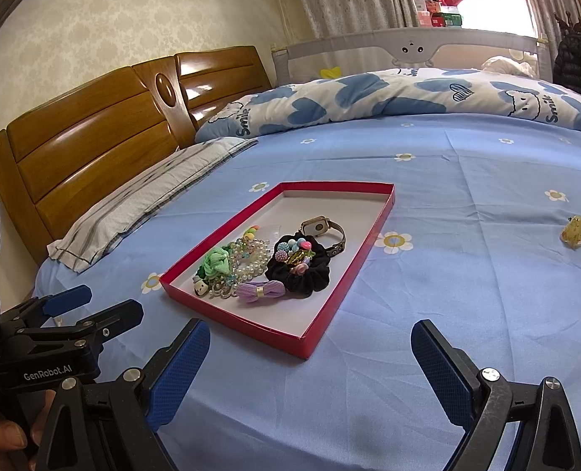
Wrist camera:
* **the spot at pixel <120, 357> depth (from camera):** 222 mm.
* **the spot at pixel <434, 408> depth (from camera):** 118 mm.
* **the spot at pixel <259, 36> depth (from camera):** 1599 mm.
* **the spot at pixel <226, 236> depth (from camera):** 370 mm.
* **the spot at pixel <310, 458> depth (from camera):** 113 mm.
